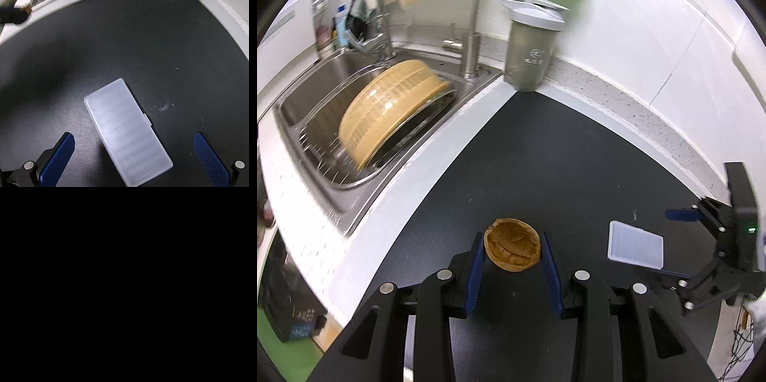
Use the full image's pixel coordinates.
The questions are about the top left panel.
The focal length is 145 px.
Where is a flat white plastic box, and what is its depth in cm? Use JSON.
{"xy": [128, 132], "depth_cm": 14.0}
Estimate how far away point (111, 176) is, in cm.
13.0
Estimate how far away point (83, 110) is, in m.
0.15
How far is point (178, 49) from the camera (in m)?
0.18
